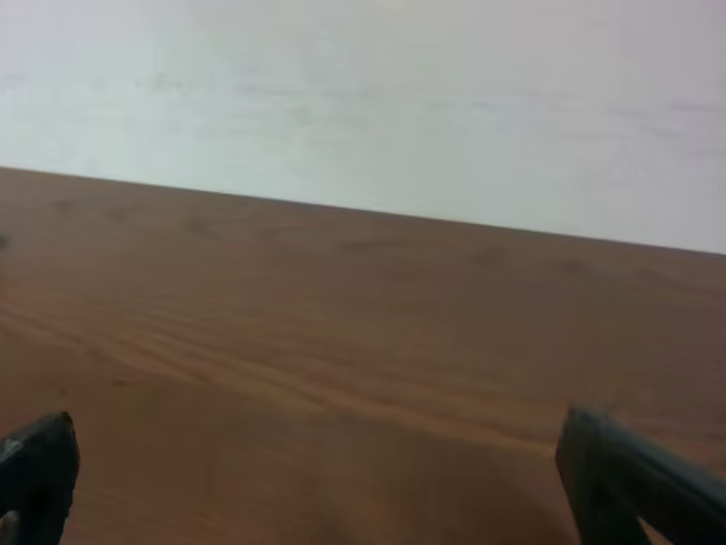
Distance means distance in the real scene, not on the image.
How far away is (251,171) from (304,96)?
0.403 feet

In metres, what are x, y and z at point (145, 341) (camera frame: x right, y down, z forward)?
(-0.173, 0.055, 0.376)

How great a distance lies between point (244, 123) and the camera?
1.970 ft

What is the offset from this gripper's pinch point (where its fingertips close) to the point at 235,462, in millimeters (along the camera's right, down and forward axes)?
(-67, 79, 193)

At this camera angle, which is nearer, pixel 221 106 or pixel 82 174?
pixel 221 106

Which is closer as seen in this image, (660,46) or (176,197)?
(660,46)

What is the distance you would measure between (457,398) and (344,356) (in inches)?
3.46

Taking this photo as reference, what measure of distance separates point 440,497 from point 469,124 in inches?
15.75

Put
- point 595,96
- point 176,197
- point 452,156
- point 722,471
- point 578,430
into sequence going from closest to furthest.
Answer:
point 578,430, point 722,471, point 595,96, point 452,156, point 176,197

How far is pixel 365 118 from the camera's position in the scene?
56.7 centimetres

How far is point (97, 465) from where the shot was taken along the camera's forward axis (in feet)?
0.91

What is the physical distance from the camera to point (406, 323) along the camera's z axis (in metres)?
0.42

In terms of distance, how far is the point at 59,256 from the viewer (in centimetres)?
48.1

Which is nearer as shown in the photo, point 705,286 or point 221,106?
point 705,286

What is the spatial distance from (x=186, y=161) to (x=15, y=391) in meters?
0.40

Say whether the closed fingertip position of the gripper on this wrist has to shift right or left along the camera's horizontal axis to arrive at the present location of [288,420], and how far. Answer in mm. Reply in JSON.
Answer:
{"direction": "left", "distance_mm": 39}

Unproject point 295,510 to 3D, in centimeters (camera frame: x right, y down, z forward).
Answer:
(-3.7, 13.0, 26.4)

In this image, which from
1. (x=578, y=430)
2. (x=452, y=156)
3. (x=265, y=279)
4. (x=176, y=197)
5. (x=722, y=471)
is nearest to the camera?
(x=578, y=430)

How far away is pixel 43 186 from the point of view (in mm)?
646

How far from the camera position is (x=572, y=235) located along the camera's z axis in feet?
1.91

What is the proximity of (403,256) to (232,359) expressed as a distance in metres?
0.22

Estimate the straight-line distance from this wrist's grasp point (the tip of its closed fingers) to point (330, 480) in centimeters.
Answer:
20.6

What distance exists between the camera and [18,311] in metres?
0.40

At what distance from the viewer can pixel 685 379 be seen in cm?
38.0

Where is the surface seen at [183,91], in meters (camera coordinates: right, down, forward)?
(-0.227, -0.229, 0.598)

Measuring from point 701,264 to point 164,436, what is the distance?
53.9 centimetres

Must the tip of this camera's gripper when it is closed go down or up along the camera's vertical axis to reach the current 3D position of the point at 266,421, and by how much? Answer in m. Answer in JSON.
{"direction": "down", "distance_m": 0.063}
